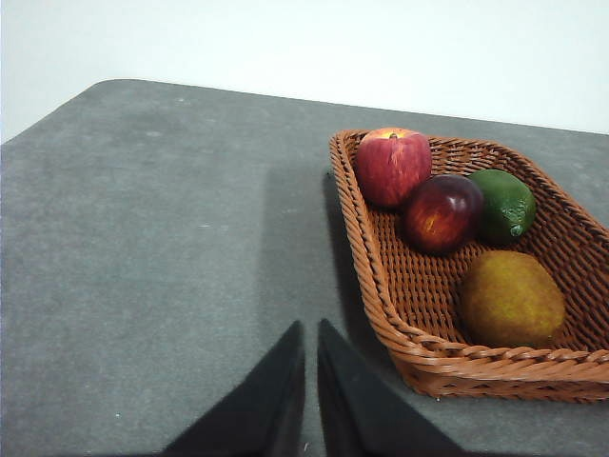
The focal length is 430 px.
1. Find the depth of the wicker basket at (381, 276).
234 mm
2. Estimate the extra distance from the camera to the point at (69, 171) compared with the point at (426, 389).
178 mm
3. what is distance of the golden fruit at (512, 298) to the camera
252 mm
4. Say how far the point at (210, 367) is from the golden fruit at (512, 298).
179 mm
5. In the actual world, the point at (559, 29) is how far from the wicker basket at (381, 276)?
650 mm
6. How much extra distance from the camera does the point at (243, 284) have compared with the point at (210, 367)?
64 mm
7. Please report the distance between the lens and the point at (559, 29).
671 mm
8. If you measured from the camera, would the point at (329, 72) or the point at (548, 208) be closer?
the point at (548, 208)
